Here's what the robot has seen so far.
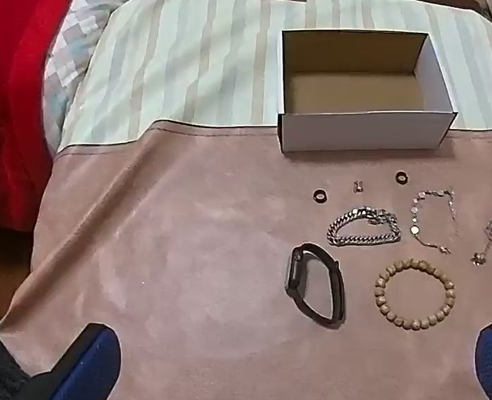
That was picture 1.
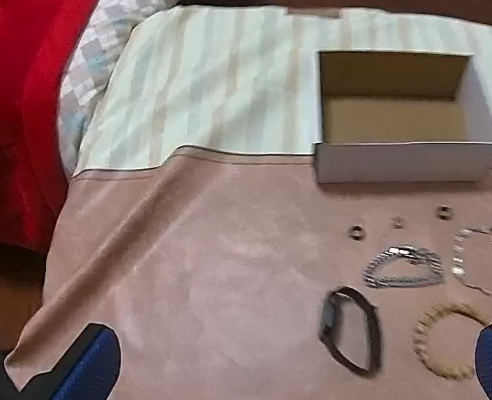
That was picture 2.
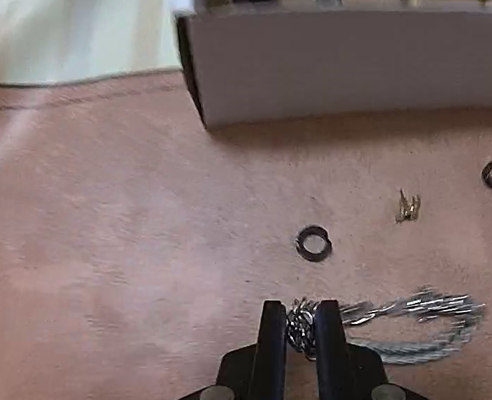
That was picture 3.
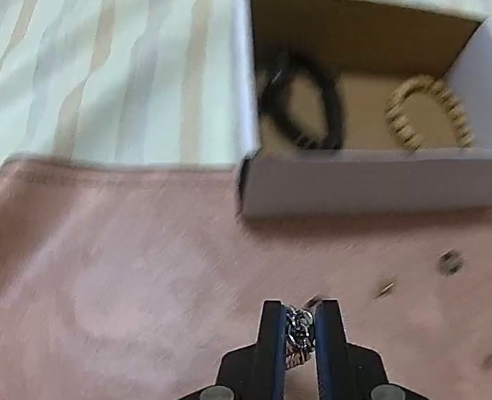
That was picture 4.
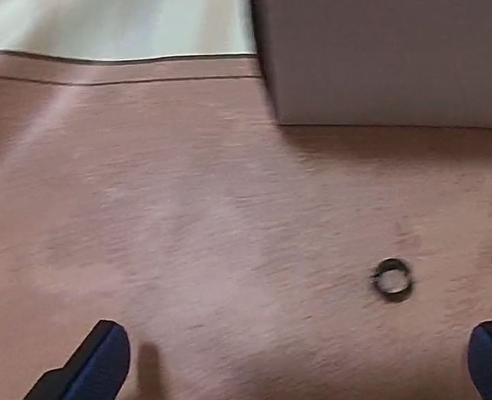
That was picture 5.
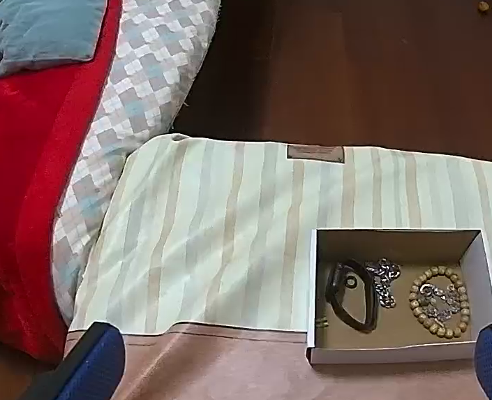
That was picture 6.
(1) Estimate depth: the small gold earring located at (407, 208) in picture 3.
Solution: 17.1 centimetres.
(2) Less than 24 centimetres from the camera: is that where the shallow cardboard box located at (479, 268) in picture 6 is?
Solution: No.
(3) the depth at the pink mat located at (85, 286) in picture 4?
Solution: 21.9 centimetres.
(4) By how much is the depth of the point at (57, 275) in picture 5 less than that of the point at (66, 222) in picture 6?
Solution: 35.4 centimetres.
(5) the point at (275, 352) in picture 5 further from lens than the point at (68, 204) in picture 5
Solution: No.
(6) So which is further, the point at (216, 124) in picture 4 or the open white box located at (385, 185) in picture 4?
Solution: The point at (216, 124) in picture 4.
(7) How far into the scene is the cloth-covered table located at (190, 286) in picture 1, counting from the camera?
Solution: 40.8 centimetres.
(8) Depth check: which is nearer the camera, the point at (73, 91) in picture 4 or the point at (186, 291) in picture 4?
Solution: The point at (186, 291) in picture 4.
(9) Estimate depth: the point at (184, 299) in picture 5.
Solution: 13.4 centimetres.
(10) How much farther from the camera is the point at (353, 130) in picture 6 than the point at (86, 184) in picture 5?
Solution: 101.5 centimetres.
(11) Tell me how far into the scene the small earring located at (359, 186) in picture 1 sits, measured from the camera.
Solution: 43.3 centimetres.
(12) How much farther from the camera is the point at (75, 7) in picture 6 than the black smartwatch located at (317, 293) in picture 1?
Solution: 26.5 centimetres.
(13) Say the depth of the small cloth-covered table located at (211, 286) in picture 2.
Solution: 38.8 centimetres.
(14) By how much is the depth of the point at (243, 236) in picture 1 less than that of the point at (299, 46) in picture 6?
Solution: 97.9 centimetres.
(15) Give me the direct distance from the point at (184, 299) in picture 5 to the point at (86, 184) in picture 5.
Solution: 5.8 centimetres.
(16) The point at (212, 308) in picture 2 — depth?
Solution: 37.8 centimetres.
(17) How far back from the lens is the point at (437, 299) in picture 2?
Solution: 35.3 centimetres.
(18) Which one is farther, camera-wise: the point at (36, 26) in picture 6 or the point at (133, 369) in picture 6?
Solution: The point at (36, 26) in picture 6.
